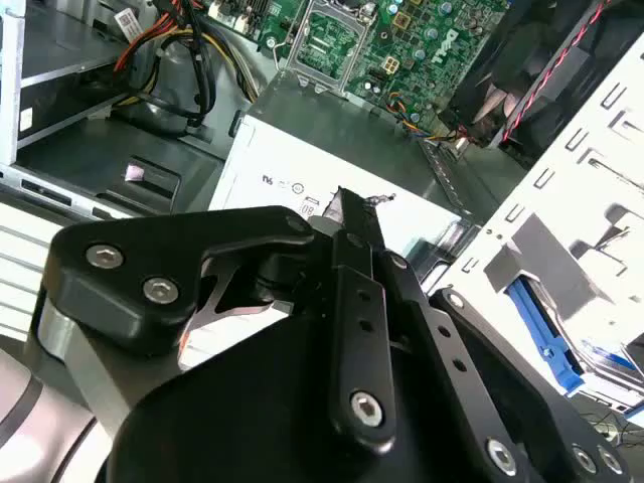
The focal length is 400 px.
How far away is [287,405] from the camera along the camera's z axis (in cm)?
6.7

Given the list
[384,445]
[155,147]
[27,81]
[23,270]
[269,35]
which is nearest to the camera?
[384,445]

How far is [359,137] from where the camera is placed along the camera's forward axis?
10.35 inches

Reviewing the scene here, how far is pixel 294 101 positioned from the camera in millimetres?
259

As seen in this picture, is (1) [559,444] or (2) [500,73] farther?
(2) [500,73]

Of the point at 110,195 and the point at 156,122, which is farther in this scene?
the point at 156,122

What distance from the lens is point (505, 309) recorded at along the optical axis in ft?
1.521

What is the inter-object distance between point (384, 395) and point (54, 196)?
22.4 centimetres

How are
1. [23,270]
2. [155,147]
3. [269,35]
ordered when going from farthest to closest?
[155,147] > [269,35] > [23,270]

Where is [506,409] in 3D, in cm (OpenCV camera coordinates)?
(4.3, 3.9, 9.1)

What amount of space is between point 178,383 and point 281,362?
1.9cm

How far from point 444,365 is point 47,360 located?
0.260ft

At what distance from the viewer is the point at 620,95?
0.173 meters

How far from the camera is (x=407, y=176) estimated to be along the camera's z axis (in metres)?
0.240

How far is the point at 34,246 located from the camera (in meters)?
0.233

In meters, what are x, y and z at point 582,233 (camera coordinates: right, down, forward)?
(0.265, -0.005, 0.400)

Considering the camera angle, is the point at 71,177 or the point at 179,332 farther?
the point at 71,177

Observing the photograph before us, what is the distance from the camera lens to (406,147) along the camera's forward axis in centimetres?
30.0

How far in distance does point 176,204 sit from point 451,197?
18.2 cm

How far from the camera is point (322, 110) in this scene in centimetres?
27.3

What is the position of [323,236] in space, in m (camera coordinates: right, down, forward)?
(0.001, -0.001, 0.121)

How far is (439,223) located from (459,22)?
0.563 ft
